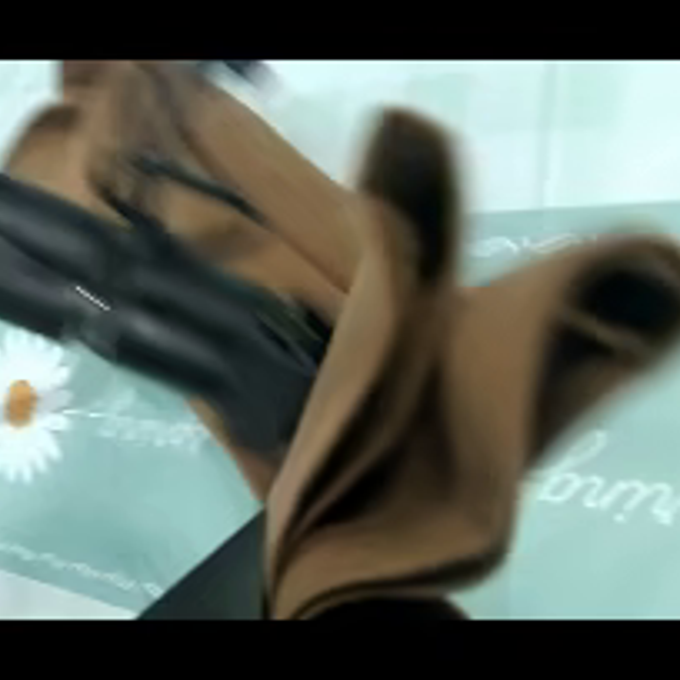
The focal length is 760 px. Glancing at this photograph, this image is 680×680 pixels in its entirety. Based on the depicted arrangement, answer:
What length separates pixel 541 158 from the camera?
41.5 centimetres

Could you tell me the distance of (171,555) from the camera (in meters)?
0.503

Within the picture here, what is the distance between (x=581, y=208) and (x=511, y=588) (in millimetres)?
197

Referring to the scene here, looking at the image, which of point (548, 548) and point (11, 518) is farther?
point (11, 518)

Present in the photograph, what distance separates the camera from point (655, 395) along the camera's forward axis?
0.377 m

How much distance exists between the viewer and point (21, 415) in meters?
0.593

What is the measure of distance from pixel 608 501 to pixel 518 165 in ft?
0.590

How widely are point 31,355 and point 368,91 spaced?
1.090 ft

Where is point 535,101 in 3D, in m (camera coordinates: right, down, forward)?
(0.102, -0.125, 0.420)

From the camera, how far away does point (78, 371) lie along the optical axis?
568 millimetres

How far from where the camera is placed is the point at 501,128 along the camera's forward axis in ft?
1.401

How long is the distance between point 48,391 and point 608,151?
425mm

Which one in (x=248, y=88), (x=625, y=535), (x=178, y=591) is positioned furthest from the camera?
(x=248, y=88)

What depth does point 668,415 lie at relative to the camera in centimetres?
37.3

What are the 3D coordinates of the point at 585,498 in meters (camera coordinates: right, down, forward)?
(0.121, 0.079, 0.385)

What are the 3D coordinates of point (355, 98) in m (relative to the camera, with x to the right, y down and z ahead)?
(0.009, -0.147, 0.475)

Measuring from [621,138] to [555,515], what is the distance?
0.190 meters

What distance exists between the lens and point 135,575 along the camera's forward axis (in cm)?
51.7

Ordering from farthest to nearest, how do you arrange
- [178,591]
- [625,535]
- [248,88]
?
[248,88]
[625,535]
[178,591]

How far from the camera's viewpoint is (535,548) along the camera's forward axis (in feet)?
1.291

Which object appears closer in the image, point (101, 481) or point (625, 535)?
point (625, 535)

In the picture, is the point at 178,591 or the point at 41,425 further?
the point at 41,425

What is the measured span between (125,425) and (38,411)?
9.4 centimetres
